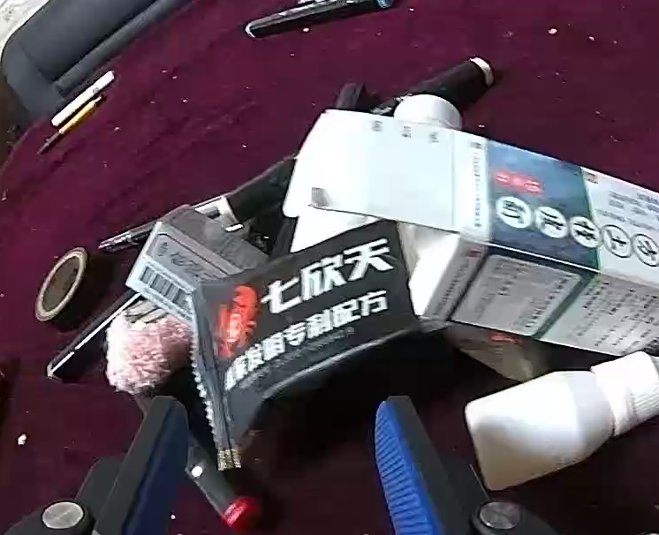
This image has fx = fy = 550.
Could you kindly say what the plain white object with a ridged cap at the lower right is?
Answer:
A small plastic bottle
Work out how far the white carton at (526,233) is from the spot at (174,171).
Answer:
Approx. 30.6 cm.
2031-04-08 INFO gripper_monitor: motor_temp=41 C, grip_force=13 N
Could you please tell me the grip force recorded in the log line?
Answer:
The recorded grip force is 13 N.
Give me the range from the camera to the black sachet at (305,312).
Answer:
Approx. 16.4 cm.
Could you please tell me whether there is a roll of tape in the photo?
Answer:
Yes, there is a roll of tape on the left side.
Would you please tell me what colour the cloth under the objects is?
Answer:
The cloth is a dark maroon colour.
Estimate how far the white dropper bottle at (570,415) lies from the black sachet at (305,312) in the physical scene.
Answer:
Approx. 8.3 cm.
